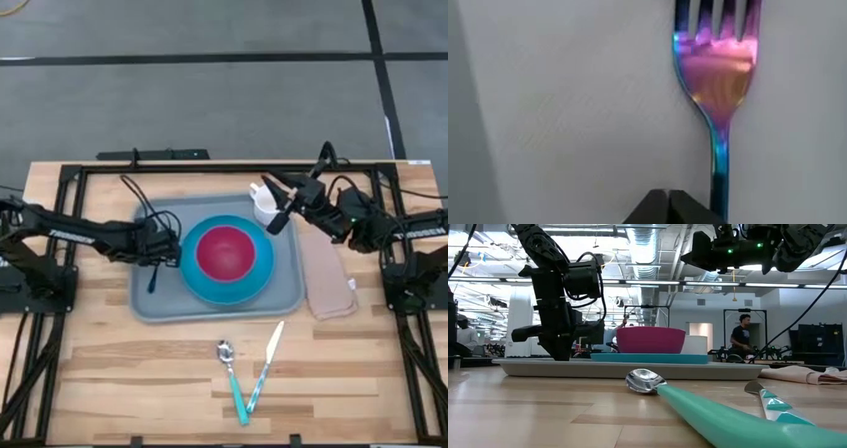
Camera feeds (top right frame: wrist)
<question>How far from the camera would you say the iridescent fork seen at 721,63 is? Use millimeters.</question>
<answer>117 millimeters</answer>
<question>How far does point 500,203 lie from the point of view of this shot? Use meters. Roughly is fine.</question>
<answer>0.11 meters</answer>
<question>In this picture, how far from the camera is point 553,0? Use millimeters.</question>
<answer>117 millimeters</answer>
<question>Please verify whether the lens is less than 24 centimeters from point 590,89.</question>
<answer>Yes</answer>
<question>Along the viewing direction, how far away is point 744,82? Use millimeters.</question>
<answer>117 millimeters</answer>
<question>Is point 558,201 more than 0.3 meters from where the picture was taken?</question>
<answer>No</answer>
